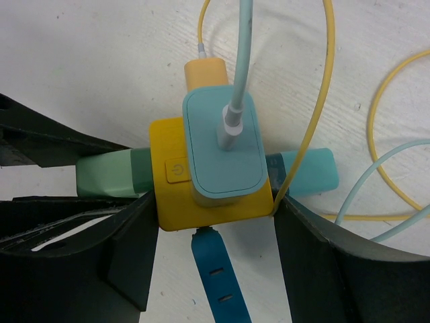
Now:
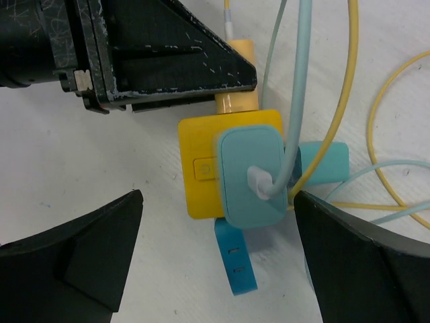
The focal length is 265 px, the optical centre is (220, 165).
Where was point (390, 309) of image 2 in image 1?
on the gripper
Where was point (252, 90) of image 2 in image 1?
moved
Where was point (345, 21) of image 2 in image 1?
out of view
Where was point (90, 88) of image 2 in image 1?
moved
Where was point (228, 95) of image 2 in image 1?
moved
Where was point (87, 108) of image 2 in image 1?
moved
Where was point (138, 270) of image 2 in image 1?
hidden
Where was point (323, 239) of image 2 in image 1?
on the gripper
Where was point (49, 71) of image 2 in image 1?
moved
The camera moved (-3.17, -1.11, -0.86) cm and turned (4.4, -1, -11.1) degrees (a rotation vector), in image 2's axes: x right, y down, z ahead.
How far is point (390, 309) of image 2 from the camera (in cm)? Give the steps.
In image 1: it moves with the camera, so can't triangulate
Depth ~ 6.9 cm
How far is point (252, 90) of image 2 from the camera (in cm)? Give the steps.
In image 1: it moved, so can't triangulate
Depth ~ 15.7 cm
